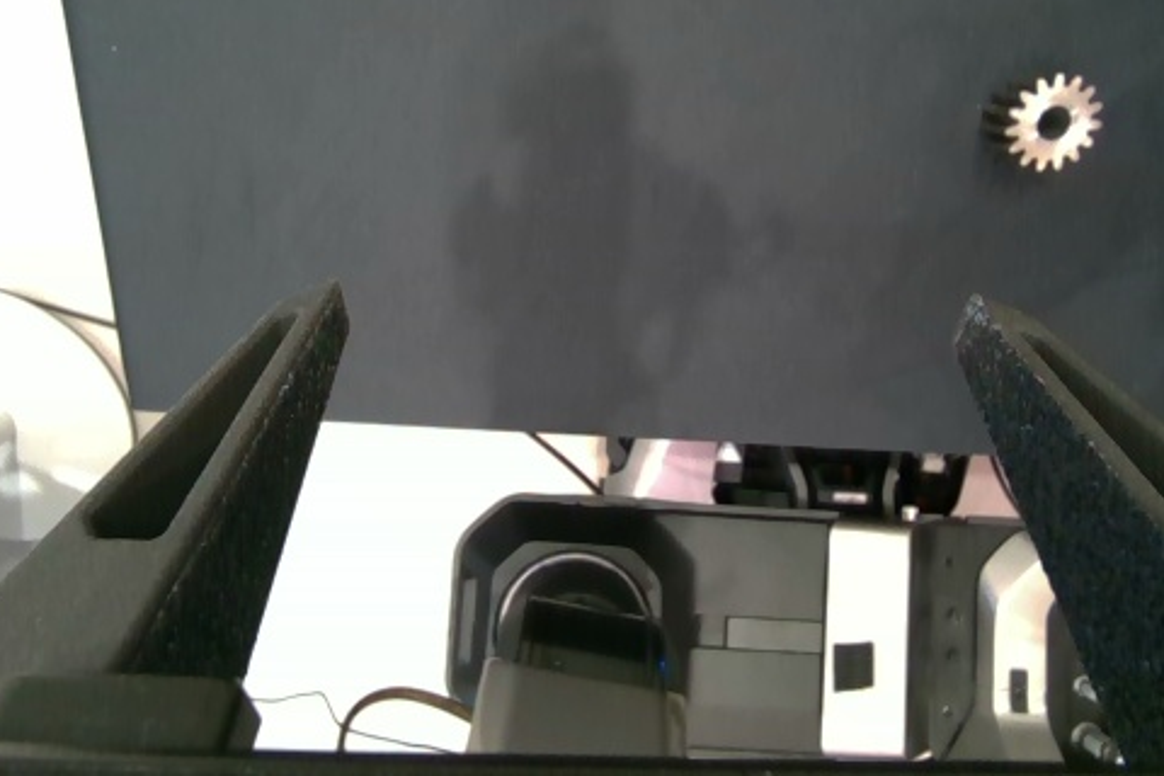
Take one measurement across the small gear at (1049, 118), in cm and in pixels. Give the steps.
True size ~ 4.1 cm
Edge pixels: (1018, 87), (1080, 149)
Size in the image = sqrt((1080 - 1018)**2 + (149 - 87)**2) = 88 px
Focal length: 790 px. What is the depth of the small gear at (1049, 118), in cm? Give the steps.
Distance from the camera = focal length * true size / size in the image = 790 * 4.1 / 88 = 36.8 cm
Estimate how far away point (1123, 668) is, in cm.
8.5
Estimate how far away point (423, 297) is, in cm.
40.4
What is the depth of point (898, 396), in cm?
42.2
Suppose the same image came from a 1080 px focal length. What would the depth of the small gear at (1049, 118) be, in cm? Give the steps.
Distance from the camera = focal length * true size / size in the image = 1080 * 4.1 / 88 = 50.3 cm
